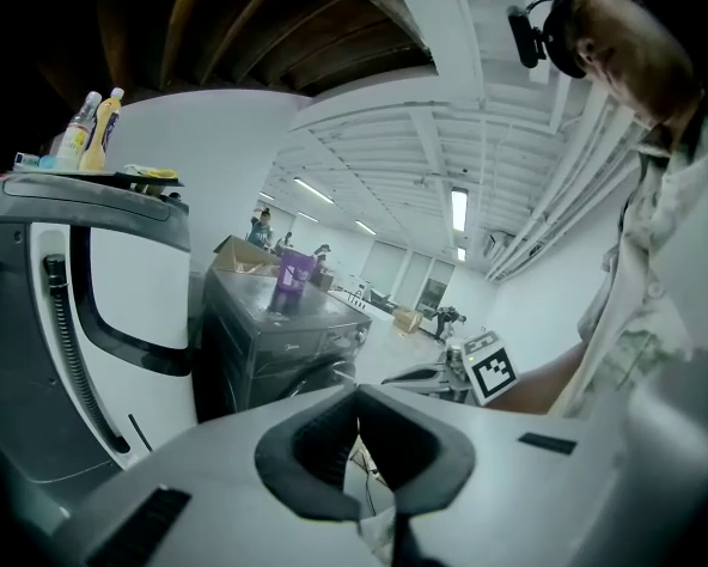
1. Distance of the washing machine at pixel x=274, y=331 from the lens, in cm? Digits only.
42.4
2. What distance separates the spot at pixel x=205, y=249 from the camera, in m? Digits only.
1.332
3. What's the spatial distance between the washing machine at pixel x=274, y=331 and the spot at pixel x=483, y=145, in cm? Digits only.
194.9
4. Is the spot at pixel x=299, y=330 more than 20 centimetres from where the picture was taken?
Yes
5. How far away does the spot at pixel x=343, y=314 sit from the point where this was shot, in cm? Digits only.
78.1
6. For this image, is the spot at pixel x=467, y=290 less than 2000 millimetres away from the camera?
No
